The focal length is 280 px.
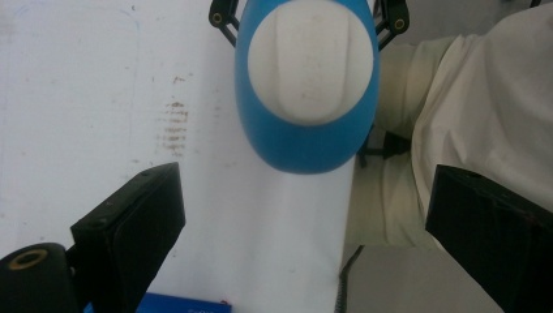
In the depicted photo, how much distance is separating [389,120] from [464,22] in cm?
66.9

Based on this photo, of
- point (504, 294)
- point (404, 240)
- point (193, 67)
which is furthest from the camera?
point (404, 240)

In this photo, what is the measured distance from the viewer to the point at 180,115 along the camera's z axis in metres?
0.382

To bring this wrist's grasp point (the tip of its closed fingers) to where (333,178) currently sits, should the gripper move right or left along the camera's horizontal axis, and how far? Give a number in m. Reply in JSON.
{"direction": "right", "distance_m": 0.064}

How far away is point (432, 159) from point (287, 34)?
439 mm

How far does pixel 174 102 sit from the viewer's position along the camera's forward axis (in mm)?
383

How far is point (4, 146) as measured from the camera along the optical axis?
1.323ft

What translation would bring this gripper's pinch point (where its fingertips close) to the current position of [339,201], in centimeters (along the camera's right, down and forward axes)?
(7.3, 5.1, 25.8)

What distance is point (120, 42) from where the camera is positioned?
38.4 cm

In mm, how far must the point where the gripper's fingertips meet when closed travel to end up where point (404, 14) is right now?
103

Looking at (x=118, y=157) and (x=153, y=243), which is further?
(x=118, y=157)

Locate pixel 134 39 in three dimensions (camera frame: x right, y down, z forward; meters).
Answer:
(-0.193, -0.160, 0.383)

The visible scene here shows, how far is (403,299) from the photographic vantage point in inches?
38.03

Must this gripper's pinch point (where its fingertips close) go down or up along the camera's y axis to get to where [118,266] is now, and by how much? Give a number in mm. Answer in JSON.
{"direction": "down", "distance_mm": 17}

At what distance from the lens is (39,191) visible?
1.316 ft

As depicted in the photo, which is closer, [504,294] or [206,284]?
[504,294]

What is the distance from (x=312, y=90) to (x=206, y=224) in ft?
1.127

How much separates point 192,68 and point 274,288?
31.7 centimetres

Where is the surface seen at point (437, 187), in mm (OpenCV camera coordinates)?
(52, 10, 91)

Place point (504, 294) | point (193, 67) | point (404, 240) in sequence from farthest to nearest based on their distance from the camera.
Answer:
point (404, 240), point (193, 67), point (504, 294)

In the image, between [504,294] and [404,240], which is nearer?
[504,294]

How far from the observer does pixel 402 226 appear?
0.473 metres

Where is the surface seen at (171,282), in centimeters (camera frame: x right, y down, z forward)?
(-14.6, 17.4, 39.1)

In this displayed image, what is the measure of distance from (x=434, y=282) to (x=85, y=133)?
1.085 meters

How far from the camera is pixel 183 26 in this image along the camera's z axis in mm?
377

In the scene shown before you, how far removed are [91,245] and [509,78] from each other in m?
0.498

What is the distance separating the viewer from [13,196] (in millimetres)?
404
